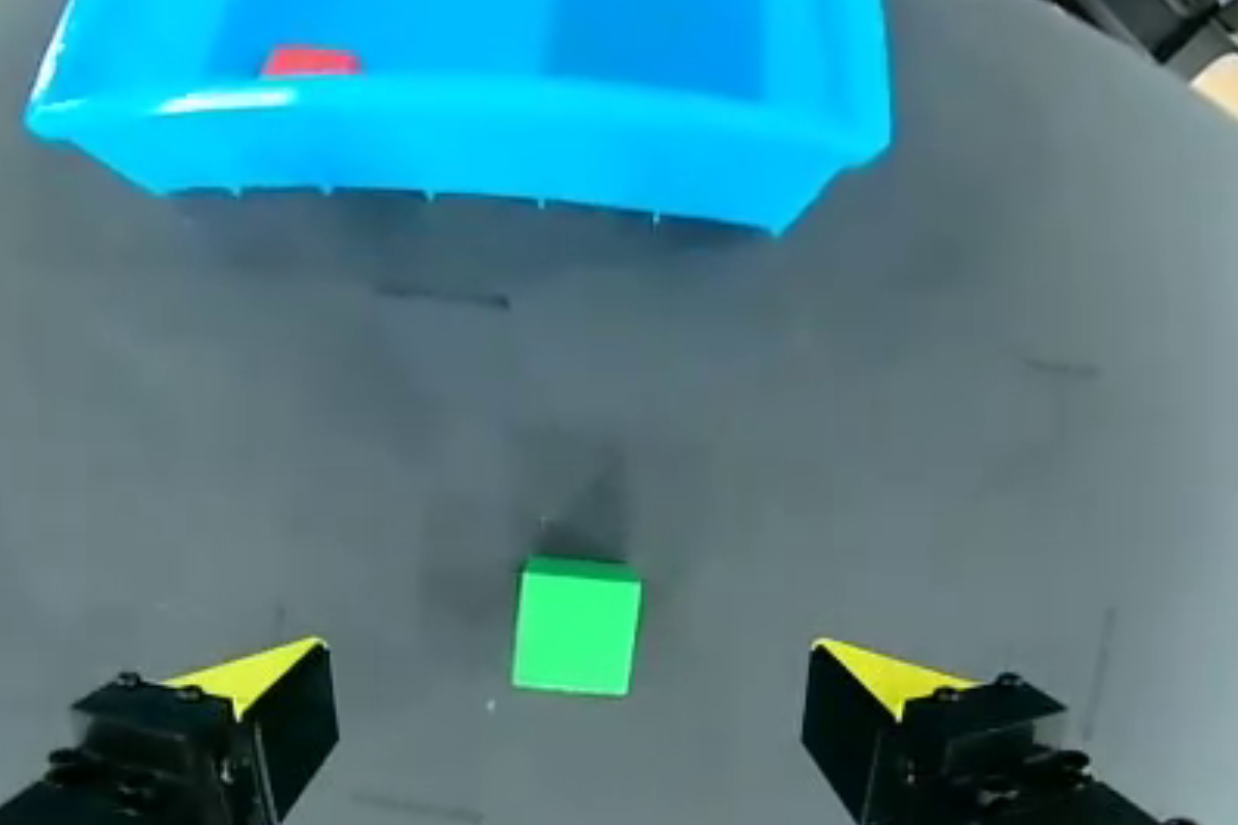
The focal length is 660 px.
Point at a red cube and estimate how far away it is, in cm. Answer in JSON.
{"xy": [309, 60], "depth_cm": 15.9}
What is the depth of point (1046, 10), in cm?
20.2
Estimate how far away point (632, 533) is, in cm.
18.1
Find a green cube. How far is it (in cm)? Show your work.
Pixel: (577, 627)
Edge pixels: (514, 621), (634, 633)
Apparent span = √((634 − 514)² + (633 − 621)²) = 121 px
Physical span ≈ 2.9 cm
Distance = focal length × physical span ÷ apparent span = 660 × 2.9 ÷ 121 = 15.8 cm
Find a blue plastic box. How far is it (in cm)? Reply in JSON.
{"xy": [455, 157], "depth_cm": 15.6}
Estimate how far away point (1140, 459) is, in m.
0.188
